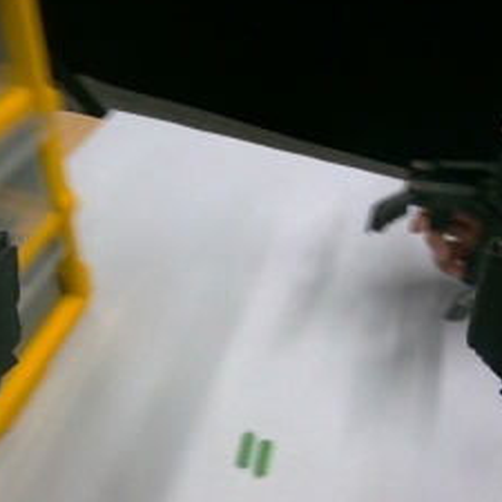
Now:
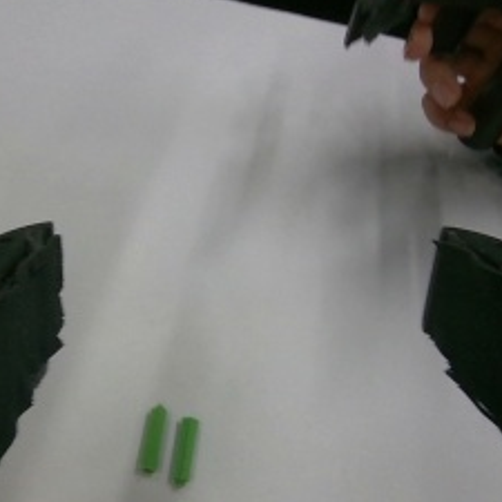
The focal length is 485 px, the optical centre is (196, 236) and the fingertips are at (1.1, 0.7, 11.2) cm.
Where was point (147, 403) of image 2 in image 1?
[241, 430]
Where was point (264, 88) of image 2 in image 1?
[326, 228]
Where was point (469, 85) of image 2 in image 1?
[461, 244]
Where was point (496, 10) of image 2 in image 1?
[463, 212]
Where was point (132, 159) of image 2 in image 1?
[239, 278]
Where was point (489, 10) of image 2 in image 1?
[458, 211]
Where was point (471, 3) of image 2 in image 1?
[446, 207]
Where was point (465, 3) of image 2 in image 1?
[442, 207]
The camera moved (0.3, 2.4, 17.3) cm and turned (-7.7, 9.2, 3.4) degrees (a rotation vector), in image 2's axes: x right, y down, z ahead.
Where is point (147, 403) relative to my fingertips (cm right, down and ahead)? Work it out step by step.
In image 1: (241, 430)
Lens distortion: small
Without the rotation = (241, 430) rotated by (7.7, -9.2, -3.4) degrees = (172, 357)
Parallax in y = 357 − 403 = -46 px
Pixels from centre = 357 − 236 = 121 px
Depth = (focal length × move down − pixels from centre × move ahead) / parallax = (485 × 2.4 − 121 × 17.3) / (-46) = (1164 − 2093.3) / (-46) = -929.3 / (-46) = 20.2 cm
Right of the camera = (x − centre x) × depth / focal length = (147 − 196) × 20.2 / 485 = -2.0 cm
Down from the camera = (y − centre y) × depth / focal length = (403 − 236) × 20.2 / 485 = 7.0 cm
From the fingertips = (right, down, depth) − fingertips = (-2.0, 7.0, 20.2) − (1.1, 0.7, 11.2) = (-3.1, 6.3, 9.0) cm
Between the fingers? no
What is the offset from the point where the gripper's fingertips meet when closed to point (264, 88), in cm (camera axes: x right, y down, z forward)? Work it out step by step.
In image 1: (326, 228)
Lens distortion: small
Without the rotation = (326, 228) rotated by (7.7, -9.2, -3.4) degrees = (244, 158)
Parallax in y = 158 − 88 = 70 px
Pixels from centre = 158 − 236 = -78 px
Depth = (focal length × move down − pixels from centre × move ahead) / parallax = (485 × 2.4 − (-78) × 17.3) / 70 = (1164 − (-1349.4)) / 70 = 2513.4 / 70 = 35.9 cm
Right of the camera = (x − centre x) × depth / focal length = (264 − 196) × 35.9 / 485 = 5.0 cm
Down from the camera = (y − centre y) × depth / focal length = (88 − 236) × 35.9 / 485 = -11.0 cm
From the fingertips = (right, down, depth) − fingertips = (5.0, -11.0, 35.9) − (1.1, 0.7, 11.2) = (3.9, -11.7, 24.7) cm
Between the fingers? no
